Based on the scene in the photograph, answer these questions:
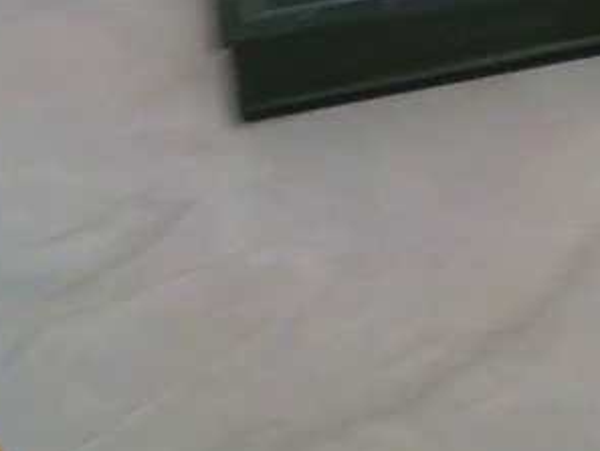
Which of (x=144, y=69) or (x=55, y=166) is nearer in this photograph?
(x=55, y=166)

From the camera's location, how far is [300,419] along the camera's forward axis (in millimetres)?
254

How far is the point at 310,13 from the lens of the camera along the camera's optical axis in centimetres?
32.4

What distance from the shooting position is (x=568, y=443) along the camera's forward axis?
233 millimetres

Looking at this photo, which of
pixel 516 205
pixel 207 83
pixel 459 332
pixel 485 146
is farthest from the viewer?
pixel 207 83

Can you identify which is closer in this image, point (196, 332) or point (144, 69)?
point (196, 332)

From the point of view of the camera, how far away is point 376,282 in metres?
0.283

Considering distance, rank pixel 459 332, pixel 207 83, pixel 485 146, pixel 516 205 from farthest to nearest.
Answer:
pixel 207 83
pixel 485 146
pixel 516 205
pixel 459 332

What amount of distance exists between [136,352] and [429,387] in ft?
0.329

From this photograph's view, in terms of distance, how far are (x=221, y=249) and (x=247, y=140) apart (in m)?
0.059

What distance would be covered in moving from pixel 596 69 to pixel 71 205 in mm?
230

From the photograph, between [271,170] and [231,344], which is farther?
[271,170]

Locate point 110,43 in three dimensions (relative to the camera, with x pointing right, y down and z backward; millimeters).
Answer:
(-92, -90, -403)

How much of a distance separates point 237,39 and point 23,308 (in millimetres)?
128

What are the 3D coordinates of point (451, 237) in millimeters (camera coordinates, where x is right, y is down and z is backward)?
(56, 4, -290)

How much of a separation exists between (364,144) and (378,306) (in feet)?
0.266

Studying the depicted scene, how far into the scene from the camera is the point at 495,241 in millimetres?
285

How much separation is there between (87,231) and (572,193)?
0.616 feet

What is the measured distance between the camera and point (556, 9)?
0.325 meters

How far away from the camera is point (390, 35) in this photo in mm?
326

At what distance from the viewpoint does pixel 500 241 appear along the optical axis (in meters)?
0.285

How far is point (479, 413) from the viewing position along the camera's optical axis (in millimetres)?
244

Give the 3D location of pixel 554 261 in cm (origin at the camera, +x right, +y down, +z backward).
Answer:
(9.1, 1.3, -27.6)
